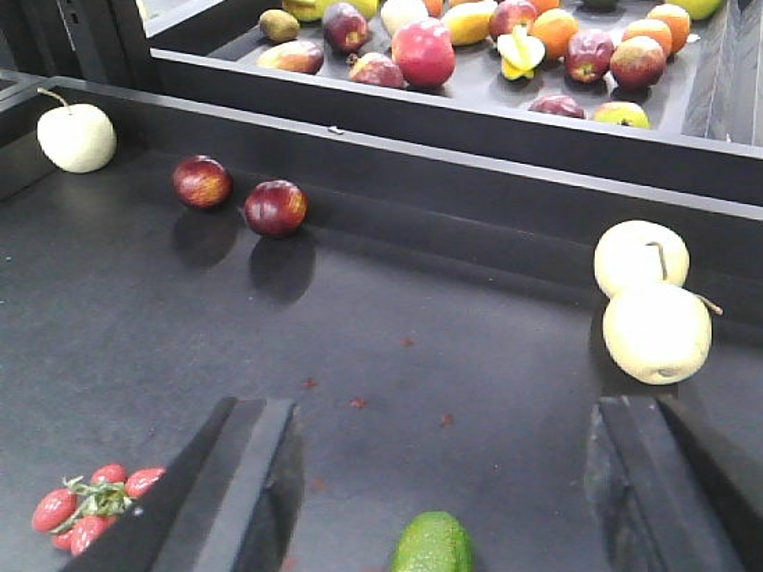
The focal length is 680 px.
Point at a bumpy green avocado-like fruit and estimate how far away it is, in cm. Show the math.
Pixel: (432, 567)
Edges: (391, 565), (473, 565)
Apparent size = 473 - 391 = 82 px
True size ≈ 4.9 cm
Distance = focal length × true size / apparent size = 680 × 4.9 / 82 = 40.6 cm
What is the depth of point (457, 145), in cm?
84.9
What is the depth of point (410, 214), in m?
0.78
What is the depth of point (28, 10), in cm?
89.3
